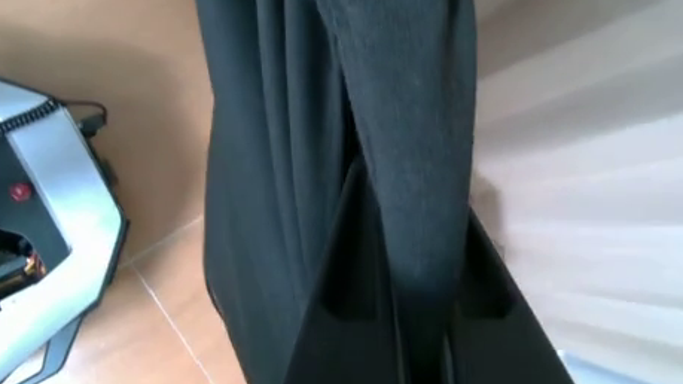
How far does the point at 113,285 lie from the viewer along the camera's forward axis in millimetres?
1112

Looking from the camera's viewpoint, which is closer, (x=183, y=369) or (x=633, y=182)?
(x=633, y=182)

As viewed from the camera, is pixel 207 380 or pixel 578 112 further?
pixel 207 380

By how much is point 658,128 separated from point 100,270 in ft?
3.168

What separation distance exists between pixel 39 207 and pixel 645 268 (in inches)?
44.10

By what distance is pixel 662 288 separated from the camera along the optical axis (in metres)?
0.872

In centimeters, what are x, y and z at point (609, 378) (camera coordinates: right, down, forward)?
(63.3, 44.1, 109.9)

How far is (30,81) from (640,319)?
1.403 meters

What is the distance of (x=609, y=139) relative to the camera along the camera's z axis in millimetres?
808

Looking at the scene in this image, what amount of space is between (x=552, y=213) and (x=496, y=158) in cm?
18.8

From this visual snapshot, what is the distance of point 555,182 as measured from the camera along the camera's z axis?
1.007 m

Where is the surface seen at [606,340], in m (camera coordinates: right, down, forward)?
(0.631, 0.352, 1.109)

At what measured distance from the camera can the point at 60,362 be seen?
910 mm

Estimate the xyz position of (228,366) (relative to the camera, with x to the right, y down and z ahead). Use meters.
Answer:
(-0.275, 0.428, 1.188)

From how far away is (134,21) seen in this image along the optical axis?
3.663ft

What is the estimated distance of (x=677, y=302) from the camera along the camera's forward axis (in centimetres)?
85.8

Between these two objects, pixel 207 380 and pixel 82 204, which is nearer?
pixel 82 204

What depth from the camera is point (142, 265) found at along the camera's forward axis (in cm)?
112.9

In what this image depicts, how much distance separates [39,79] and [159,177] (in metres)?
0.328

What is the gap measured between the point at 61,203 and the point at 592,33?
0.939 m

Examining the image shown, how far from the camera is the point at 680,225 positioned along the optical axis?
0.767 metres
